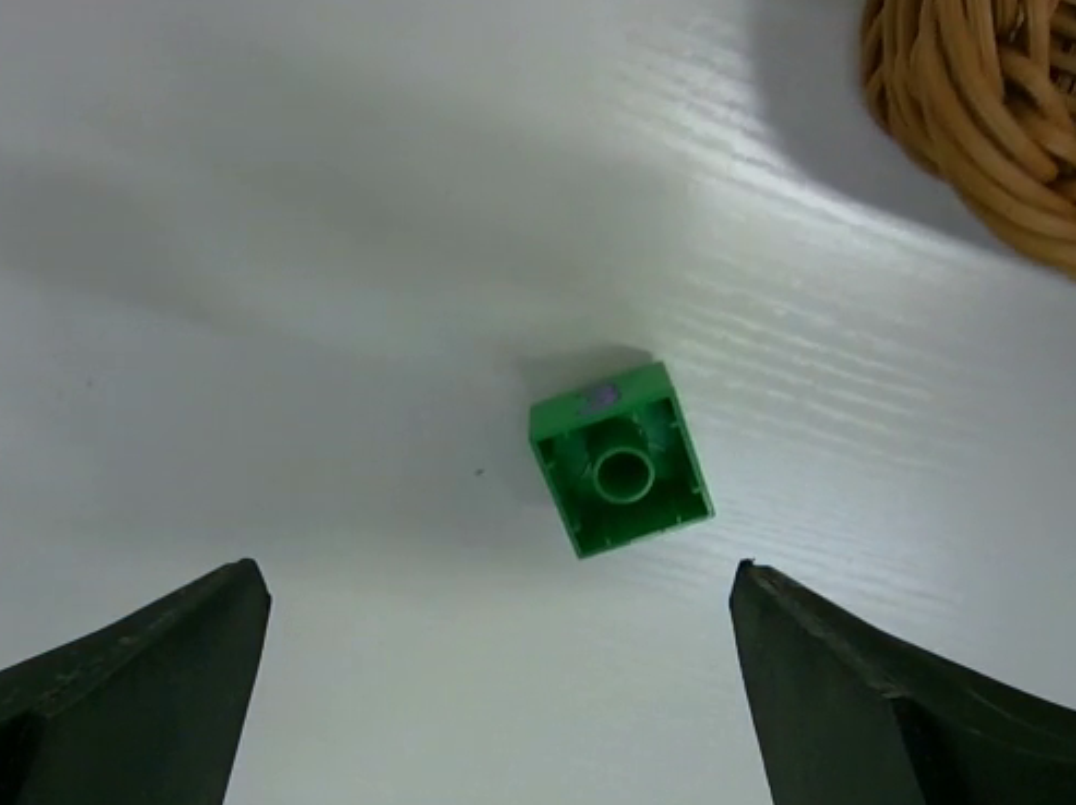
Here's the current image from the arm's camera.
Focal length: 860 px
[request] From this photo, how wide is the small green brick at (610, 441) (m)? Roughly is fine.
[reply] About 0.03m.
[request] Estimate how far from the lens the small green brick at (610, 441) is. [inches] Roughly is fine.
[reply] About 7in.
